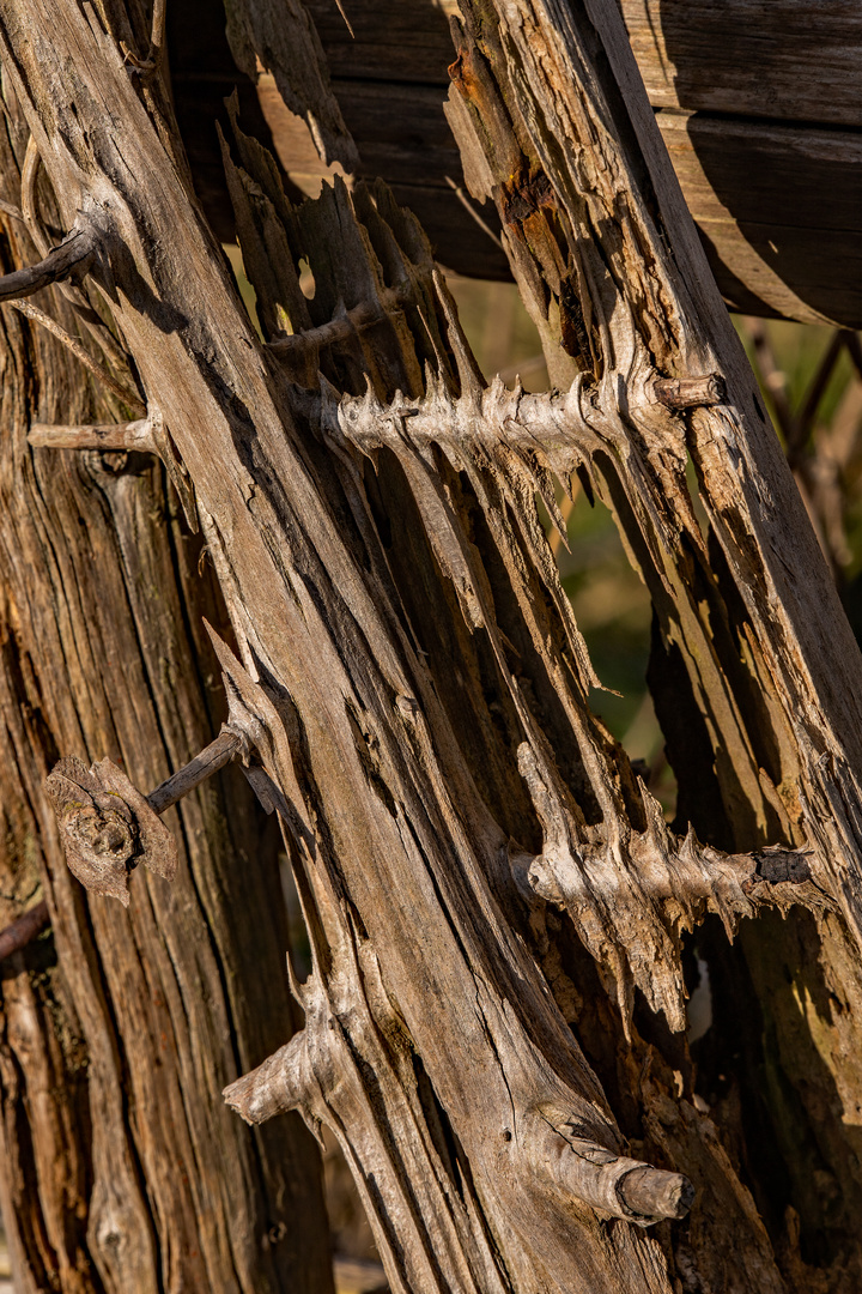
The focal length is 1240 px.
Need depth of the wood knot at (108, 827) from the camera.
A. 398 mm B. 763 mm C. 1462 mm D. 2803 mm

A.

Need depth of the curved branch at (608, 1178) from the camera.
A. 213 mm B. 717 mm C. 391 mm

C.

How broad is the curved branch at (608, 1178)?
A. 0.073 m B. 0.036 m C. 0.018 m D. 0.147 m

C.

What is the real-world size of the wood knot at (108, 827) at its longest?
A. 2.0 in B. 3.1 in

A.

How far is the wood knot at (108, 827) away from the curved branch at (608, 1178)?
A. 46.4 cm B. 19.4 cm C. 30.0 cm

B.

